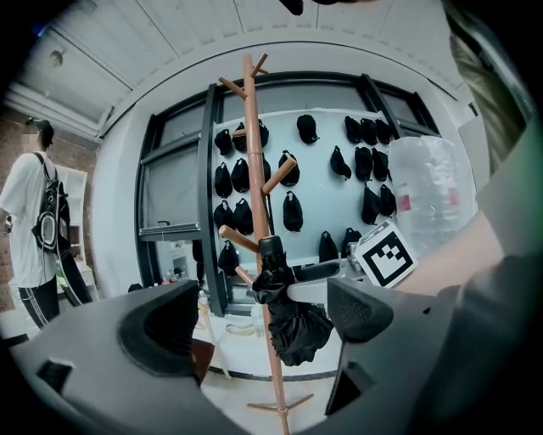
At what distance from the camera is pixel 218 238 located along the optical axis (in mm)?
899

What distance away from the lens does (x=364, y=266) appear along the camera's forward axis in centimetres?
12.5

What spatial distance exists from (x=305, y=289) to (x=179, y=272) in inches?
63.19

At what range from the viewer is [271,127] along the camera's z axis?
2.980 feet

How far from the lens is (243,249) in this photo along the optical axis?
90.7 centimetres

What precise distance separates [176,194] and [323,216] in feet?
3.852

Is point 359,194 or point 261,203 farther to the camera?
point 359,194

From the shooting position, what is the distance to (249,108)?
260 mm

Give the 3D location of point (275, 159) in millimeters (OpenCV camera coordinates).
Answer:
(41, -433, 900)

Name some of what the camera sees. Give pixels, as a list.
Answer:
- folded black umbrella (293, 327)

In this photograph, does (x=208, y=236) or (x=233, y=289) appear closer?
(x=208, y=236)

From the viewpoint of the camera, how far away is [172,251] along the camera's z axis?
118.4cm

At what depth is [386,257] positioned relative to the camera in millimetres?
113

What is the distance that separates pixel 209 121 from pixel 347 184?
119.9 centimetres

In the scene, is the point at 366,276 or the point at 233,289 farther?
the point at 233,289

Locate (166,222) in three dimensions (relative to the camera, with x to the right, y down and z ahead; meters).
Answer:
(-0.894, 0.042, 0.931)

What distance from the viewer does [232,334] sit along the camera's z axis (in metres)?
0.626

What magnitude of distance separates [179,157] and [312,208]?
120.7cm
